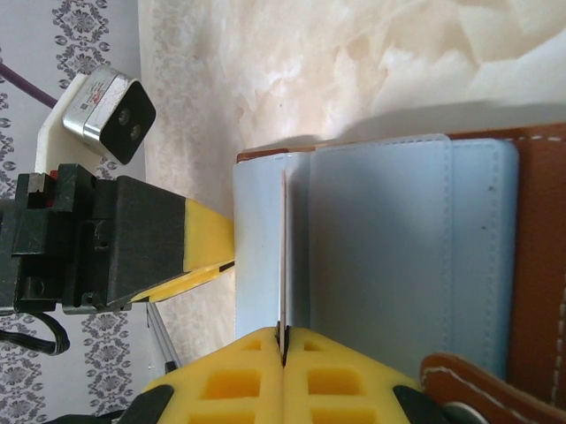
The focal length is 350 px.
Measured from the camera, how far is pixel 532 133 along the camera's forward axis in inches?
2.51

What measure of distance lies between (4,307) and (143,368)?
0.58m

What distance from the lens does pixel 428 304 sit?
80 mm

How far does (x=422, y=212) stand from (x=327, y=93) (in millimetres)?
61

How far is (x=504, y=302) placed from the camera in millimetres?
67

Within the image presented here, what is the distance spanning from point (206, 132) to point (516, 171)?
0.691ft

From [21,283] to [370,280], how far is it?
13.6cm

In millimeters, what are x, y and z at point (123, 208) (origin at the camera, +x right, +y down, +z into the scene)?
(-71, -3, 154)

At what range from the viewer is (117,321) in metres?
0.60

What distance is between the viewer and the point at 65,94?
0.18 meters

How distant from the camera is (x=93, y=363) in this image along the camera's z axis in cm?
59.5

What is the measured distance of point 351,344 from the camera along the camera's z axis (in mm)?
104

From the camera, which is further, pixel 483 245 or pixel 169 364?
pixel 169 364

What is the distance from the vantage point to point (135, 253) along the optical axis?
15.1 cm

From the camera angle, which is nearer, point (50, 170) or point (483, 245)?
point (483, 245)

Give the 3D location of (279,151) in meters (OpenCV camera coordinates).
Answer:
(-0.001, -0.028, 0.152)

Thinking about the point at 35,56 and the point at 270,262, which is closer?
the point at 270,262

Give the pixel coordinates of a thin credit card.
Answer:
[284,256]
